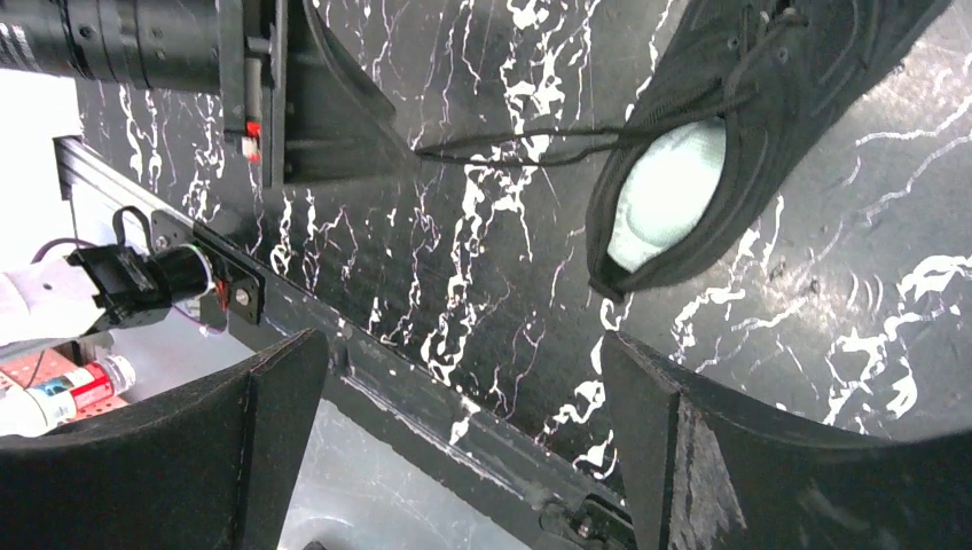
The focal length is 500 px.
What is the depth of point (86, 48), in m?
0.214
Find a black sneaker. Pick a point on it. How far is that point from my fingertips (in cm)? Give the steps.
Where the fingertips would meet: at (460, 339), depth ≈ 14.9 cm
Black sneaker: at (770, 62), depth ≈ 19.4 cm
Ahead = object depth − fingertip depth = 19.4 − 14.9 = 4.5 cm
Right of the fingertips ≈ 12.0 cm
Down from the fingertips ≈ -10.3 cm
Distance = √(ahead² + right² + down²) = √(4.5² + 12.0² + (-10.3)²) = 16.4 cm
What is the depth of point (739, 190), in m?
0.225
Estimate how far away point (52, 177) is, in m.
0.690
